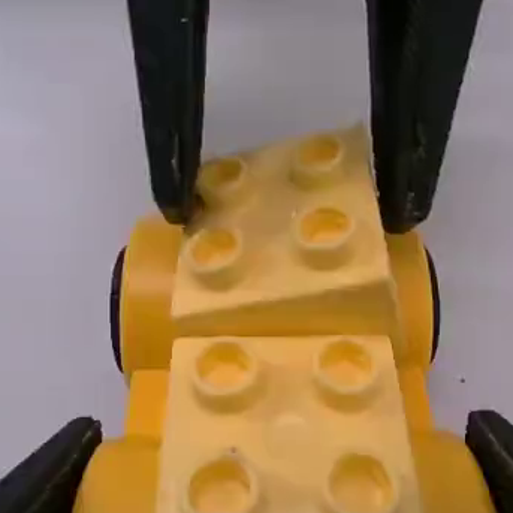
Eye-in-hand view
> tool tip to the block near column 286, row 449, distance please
2.3 cm
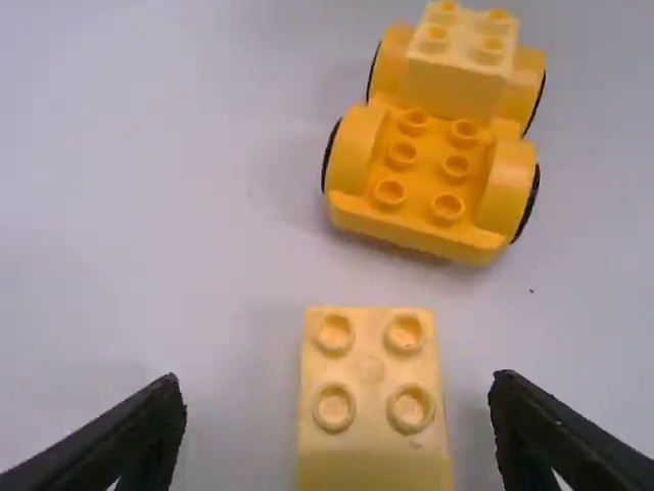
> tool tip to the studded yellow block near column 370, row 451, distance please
1.6 cm
